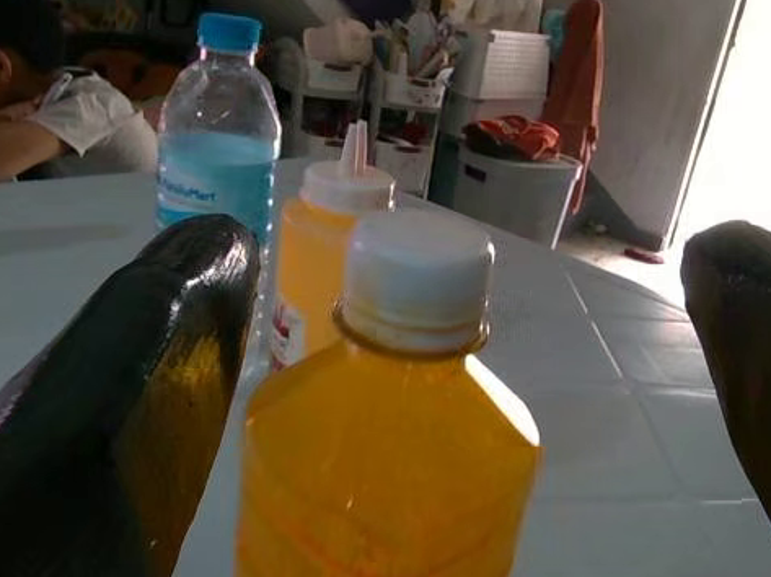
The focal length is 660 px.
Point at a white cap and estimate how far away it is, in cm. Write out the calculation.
Location: (419, 264)
Endpoints: (347, 273), (487, 289)
Span in the image = sqrt((487 - 347)**2 + (289 - 273)**2) = 141 px
Physical span ~ 2.7 cm
Distance from the camera = focal length * physical span / span in the image = 660 * 2.7 / 141 = 12.6 cm
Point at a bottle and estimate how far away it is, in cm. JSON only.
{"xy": [390, 449], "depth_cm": 11.9}
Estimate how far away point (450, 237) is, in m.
0.131
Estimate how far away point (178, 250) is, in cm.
8.1
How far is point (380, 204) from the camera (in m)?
0.272
